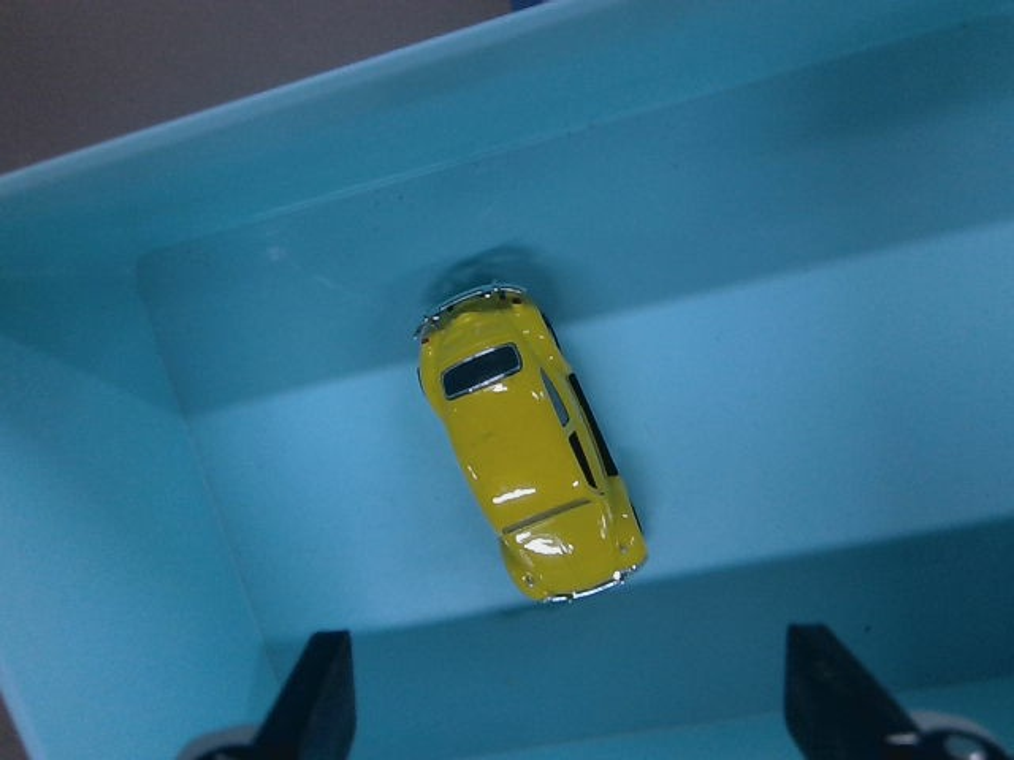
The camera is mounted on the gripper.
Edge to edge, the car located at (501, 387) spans 5 cm.
